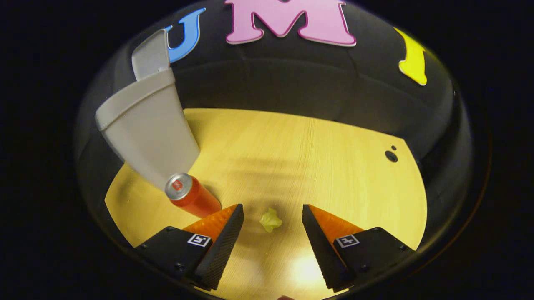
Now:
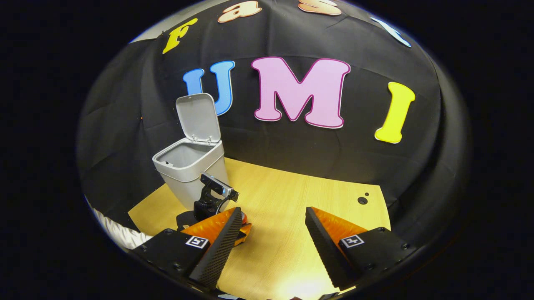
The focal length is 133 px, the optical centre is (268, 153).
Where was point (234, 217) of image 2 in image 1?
on the gripper
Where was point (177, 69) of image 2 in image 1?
out of view
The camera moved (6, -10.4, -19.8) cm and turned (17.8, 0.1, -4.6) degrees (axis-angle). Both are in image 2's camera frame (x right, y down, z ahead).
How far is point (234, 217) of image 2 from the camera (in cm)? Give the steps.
In image 1: it moves with the camera, so can't triangulate
Depth by eye ~ 11.7 cm
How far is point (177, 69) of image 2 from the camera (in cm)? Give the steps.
In image 1: out of view, so can't triangulate
Depth by eye ~ 47.3 cm
